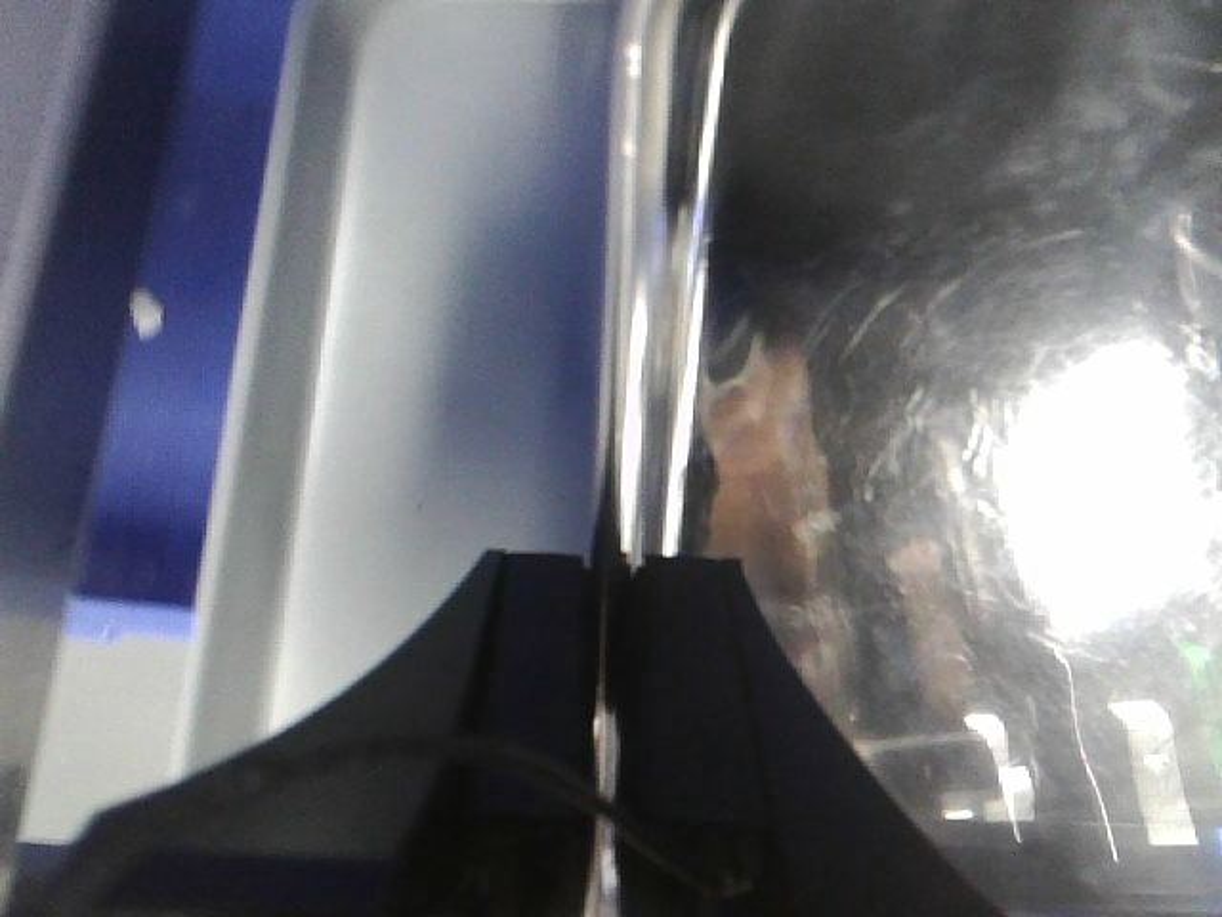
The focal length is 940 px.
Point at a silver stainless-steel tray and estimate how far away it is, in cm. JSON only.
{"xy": [413, 396], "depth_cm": 19.0}
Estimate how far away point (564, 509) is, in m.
0.183
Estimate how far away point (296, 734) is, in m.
0.074
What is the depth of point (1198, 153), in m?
0.169
